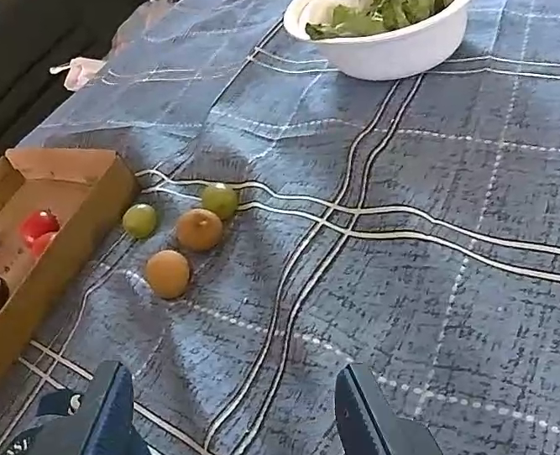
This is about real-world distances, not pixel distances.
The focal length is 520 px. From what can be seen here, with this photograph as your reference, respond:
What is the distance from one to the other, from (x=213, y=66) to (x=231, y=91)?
8.9 centimetres

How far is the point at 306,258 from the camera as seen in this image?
265 mm

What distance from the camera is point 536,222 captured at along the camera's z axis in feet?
0.765

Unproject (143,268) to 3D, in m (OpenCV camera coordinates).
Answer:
(-0.084, 0.025, 0.311)

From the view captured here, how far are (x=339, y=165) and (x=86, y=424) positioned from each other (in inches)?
9.75

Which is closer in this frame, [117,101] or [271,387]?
[271,387]

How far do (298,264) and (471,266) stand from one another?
0.087 metres

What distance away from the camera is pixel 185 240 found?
0.306 m

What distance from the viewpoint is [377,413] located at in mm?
98

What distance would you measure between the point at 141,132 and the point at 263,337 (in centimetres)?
25.7

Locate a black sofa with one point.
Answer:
(14, 33)

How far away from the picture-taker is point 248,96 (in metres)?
0.409

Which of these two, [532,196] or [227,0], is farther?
[227,0]

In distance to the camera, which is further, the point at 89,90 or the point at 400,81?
the point at 89,90

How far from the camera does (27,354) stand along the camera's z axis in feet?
1.020

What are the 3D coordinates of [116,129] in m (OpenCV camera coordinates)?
(-0.150, -0.091, 0.456)

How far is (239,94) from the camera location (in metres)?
0.412

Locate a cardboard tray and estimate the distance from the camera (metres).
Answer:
[46, 294], 0.325 metres

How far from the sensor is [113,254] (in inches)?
13.49
